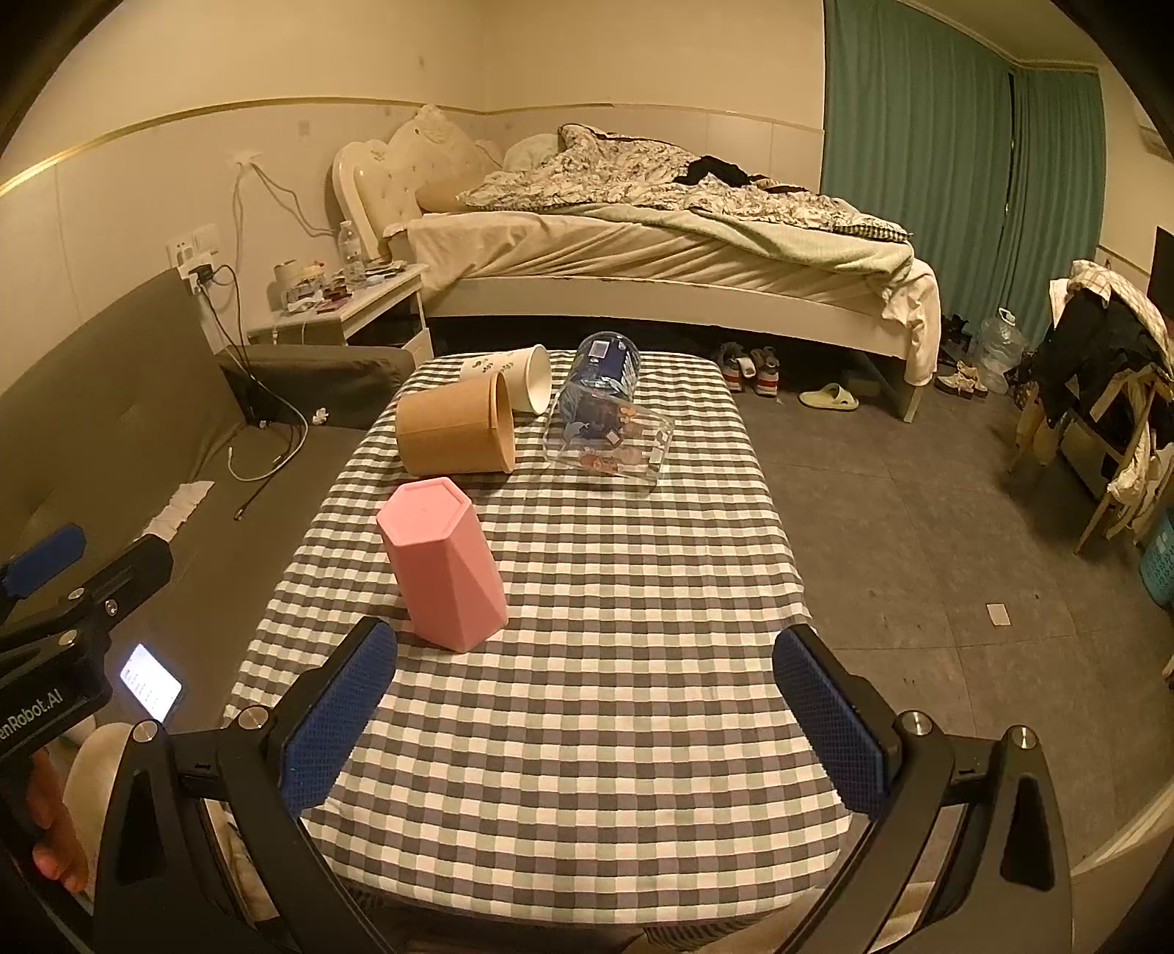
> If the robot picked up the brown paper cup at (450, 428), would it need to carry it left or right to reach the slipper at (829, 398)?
Right
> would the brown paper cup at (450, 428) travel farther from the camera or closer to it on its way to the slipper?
Farther
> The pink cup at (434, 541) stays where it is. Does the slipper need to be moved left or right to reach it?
Left
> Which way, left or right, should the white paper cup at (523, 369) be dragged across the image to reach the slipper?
Right
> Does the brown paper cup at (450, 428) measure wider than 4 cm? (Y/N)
Y
